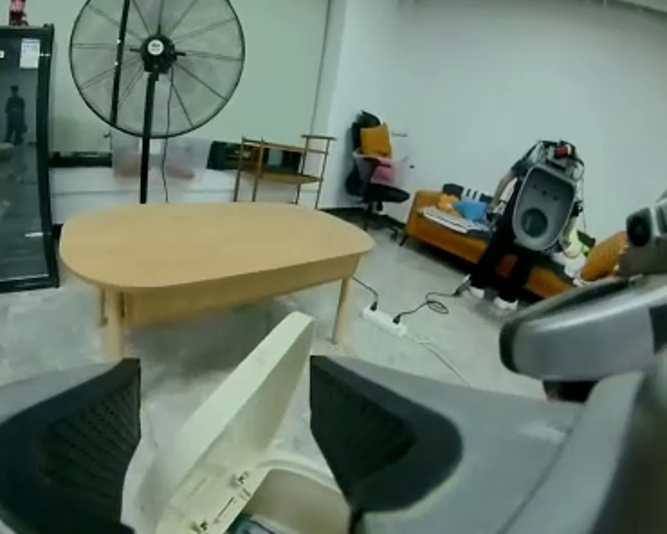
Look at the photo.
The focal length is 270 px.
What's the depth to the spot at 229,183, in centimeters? 182.7 cm.
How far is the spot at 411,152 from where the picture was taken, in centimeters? 290.3 cm.
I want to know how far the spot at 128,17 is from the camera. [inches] 23.2 in.
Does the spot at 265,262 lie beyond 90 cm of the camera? No.
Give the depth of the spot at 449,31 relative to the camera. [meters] 2.322 m.
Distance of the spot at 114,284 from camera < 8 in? No.
